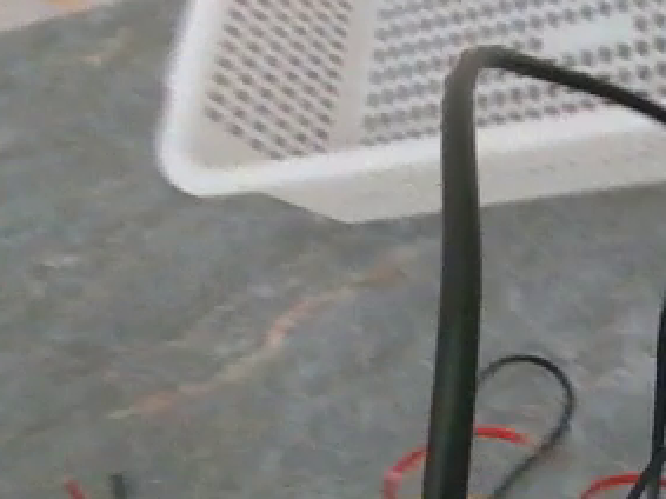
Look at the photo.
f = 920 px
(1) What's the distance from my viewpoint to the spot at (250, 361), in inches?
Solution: 18.9
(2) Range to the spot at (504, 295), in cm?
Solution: 42.8
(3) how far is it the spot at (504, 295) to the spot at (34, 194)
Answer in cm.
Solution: 33.8
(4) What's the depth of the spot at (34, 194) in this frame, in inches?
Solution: 24.4
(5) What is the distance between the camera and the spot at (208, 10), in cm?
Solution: 45.8
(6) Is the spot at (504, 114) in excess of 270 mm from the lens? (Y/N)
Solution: Y
